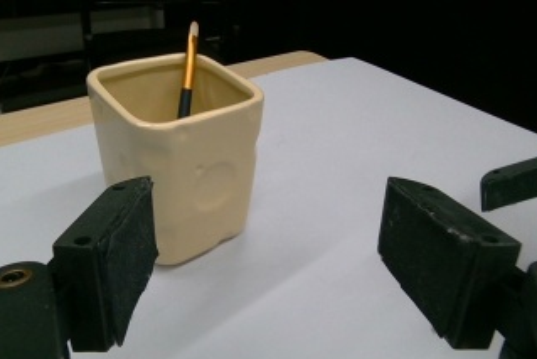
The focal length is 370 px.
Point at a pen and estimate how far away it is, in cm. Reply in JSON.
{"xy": [184, 100], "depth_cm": 23.7}
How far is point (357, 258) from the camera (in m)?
0.27
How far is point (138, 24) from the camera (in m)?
1.58
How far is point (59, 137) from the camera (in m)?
0.35
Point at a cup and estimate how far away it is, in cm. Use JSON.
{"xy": [192, 150], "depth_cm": 18.8}
